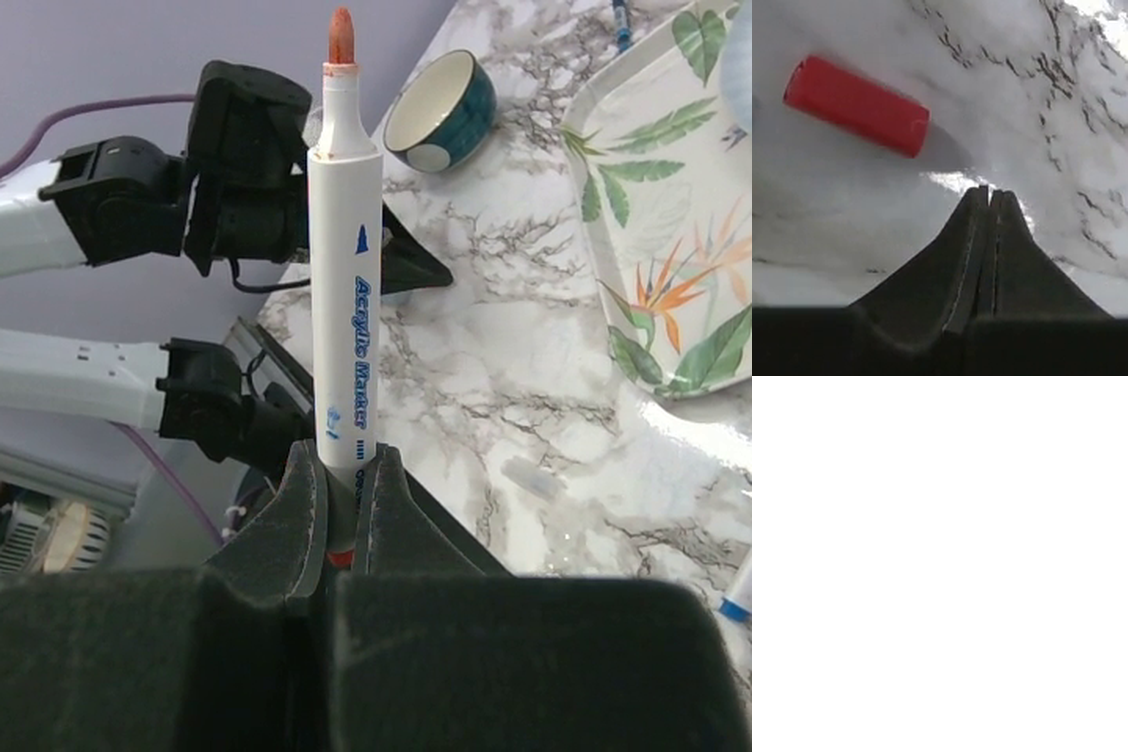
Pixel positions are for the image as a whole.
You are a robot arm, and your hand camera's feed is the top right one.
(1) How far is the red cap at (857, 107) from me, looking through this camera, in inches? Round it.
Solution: Its depth is about 5 in.
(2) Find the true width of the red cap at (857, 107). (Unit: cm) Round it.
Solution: It measures about 1 cm.
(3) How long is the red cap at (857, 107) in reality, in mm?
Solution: Best guess, 31 mm.
